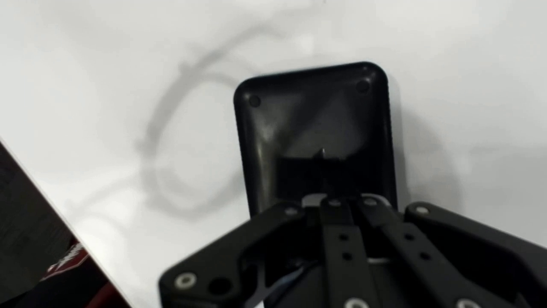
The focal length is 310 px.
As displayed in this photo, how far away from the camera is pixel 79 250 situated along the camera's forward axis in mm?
381

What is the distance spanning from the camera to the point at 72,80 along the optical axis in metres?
0.203

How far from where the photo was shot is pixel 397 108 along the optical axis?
0.586 feet

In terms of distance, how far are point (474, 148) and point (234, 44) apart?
0.150m

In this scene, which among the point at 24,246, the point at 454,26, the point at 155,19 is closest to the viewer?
the point at 454,26

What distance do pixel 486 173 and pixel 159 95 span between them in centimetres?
19.9

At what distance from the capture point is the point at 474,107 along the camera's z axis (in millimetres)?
173

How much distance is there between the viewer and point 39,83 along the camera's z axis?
0.207 metres

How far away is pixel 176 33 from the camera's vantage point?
0.189 m

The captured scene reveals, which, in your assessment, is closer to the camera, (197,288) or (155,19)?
(197,288)

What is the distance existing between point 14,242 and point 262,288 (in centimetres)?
140.4

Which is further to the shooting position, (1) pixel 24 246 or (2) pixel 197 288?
(1) pixel 24 246

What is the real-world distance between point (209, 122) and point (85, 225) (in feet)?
0.389

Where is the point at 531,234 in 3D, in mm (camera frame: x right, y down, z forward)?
(148, 46, 182)

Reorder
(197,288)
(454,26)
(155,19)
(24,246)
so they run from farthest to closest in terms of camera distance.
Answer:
(24,246) → (155,19) → (454,26) → (197,288)

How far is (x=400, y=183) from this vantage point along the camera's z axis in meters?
0.186

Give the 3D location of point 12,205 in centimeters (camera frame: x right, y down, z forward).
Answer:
(-92.2, 17.4, 109.7)

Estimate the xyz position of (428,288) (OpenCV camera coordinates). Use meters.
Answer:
(0.036, 0.032, 0.075)

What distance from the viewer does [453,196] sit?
0.184m

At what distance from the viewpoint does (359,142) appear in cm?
17.1

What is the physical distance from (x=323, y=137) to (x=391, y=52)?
60mm

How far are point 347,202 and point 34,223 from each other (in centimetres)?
132.2
